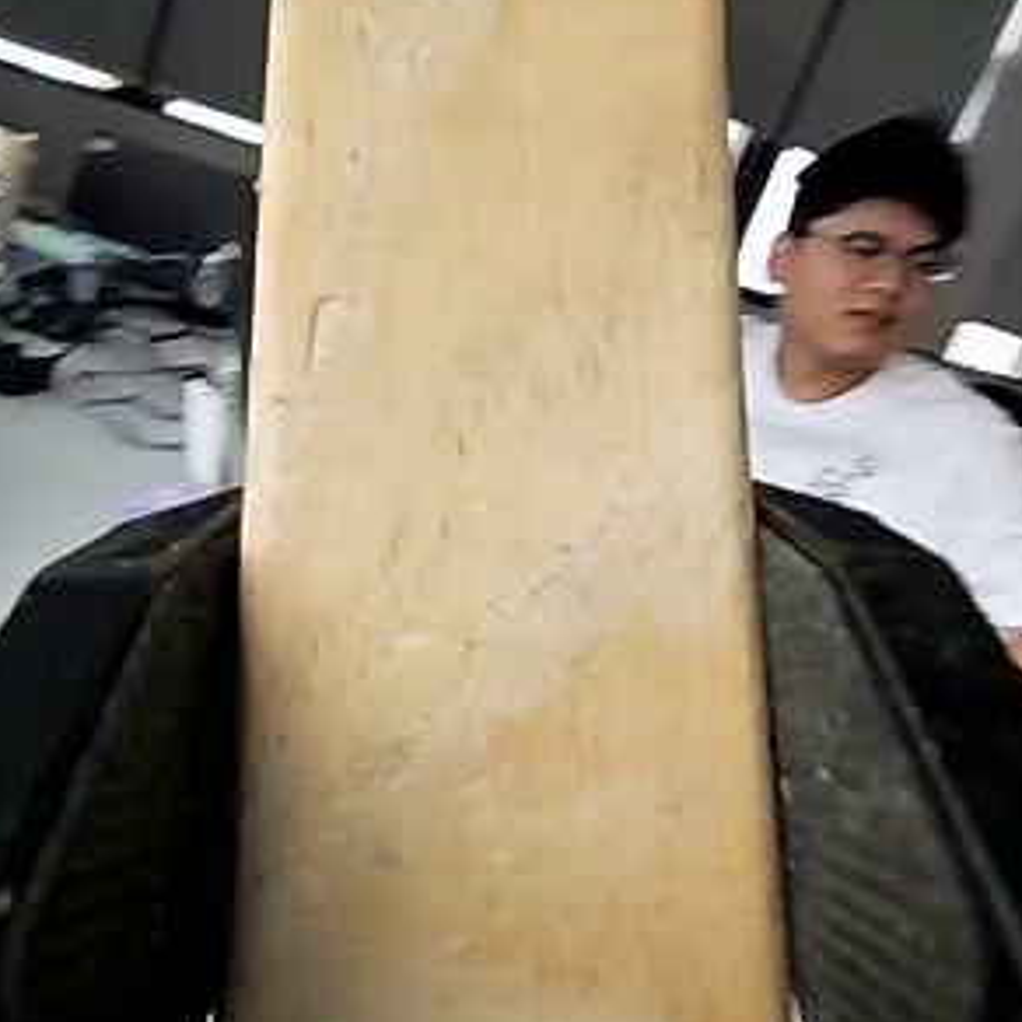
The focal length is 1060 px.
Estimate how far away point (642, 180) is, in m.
0.09
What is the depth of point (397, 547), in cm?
8.1
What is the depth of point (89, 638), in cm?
6.7
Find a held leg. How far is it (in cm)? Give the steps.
Position in the image: (498, 159)
Edges: (253, 371), (736, 371)
Size in pixels = 736 - 253 = 483 px
True size: about 3.9 cm
Distance from the camera = focal length * true size / size in pixels = 1060 * 3.9 / 483 = 8.6 cm
